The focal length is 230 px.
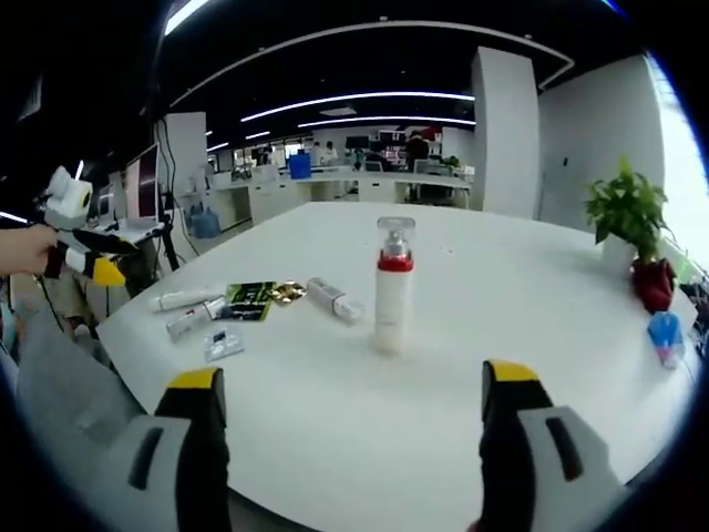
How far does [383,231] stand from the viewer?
0.234m

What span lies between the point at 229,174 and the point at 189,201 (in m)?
0.973

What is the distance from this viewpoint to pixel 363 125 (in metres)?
5.205

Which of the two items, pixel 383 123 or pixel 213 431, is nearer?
pixel 213 431

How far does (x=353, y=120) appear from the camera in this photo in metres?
5.144

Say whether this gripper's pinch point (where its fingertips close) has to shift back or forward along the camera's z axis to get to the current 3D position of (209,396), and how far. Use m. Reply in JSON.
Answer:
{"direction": "back", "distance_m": 0.059}

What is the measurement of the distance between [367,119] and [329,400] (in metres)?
6.213

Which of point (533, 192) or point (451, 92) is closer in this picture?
point (533, 192)

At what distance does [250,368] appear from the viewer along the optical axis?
0.847ft

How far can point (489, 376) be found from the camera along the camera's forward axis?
3.14 inches

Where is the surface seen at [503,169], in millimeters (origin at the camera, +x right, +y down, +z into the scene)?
(1682, -1068, 2027)

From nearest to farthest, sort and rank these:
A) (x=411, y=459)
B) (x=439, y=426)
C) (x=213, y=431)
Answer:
(x=213, y=431)
(x=411, y=459)
(x=439, y=426)

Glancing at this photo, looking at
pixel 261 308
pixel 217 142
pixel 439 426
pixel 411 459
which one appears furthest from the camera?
pixel 217 142

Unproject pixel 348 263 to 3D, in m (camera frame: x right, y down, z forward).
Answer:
(-0.009, -0.004, 0.525)

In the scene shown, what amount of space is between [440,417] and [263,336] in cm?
26.1

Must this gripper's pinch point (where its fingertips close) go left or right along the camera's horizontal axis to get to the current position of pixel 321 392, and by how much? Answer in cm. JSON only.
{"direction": "left", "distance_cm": 4.5}

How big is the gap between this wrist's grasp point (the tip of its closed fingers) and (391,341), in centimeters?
15.5

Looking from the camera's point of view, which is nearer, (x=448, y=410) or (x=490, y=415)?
(x=490, y=415)

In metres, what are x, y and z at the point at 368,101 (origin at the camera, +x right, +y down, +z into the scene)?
(0.401, -4.066, 4.740)

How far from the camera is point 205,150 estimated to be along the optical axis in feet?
11.926

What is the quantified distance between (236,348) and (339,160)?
5.640m

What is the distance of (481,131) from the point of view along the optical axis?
2076mm

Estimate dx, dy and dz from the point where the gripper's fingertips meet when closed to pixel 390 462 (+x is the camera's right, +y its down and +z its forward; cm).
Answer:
(2.3, 12.3, 2.3)

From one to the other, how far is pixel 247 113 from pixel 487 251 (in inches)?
230.53

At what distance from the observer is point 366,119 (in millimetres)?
5078

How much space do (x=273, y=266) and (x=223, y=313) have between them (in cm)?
19.2

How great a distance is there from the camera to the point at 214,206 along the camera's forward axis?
3191 millimetres
